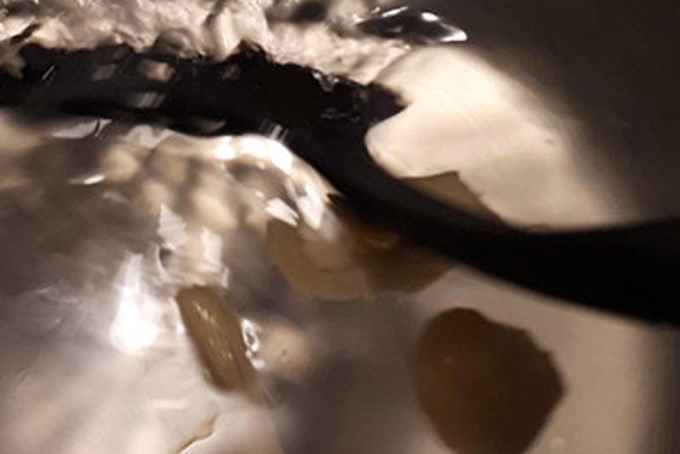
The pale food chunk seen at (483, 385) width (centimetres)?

roughly 3.6 cm

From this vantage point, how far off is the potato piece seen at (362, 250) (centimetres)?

roughly 47.4 cm

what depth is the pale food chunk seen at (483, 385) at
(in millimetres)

roughly 444 mm

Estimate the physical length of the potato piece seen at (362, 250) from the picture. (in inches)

roughly 2.1 in

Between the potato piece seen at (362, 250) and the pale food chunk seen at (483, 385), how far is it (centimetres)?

roughly 4.8 cm

